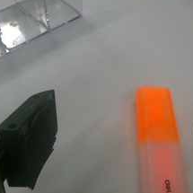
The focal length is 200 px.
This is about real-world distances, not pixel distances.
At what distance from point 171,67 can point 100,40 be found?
2.74 inches

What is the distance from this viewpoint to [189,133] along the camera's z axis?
13.3 centimetres

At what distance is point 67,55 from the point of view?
16.9 centimetres

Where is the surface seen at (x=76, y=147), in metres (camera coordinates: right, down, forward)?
(-0.012, 0.032, 0.123)

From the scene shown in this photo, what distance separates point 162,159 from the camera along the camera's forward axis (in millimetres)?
105

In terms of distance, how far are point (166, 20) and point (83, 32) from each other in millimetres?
92

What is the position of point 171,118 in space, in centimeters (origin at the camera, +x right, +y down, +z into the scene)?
(4.7, 1.4, 12.0)

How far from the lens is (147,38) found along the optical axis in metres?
0.189

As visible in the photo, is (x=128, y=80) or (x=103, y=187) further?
(x=128, y=80)

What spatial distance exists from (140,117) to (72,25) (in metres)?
0.120

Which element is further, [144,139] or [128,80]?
[128,80]

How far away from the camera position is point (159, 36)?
191mm

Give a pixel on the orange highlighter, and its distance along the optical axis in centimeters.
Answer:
(158,139), 11.2 centimeters

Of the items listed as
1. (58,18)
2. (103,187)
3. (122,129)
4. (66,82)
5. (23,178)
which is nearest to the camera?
(23,178)

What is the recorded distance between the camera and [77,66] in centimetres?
16.2

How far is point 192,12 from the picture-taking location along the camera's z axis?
22.0 cm

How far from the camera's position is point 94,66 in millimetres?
163
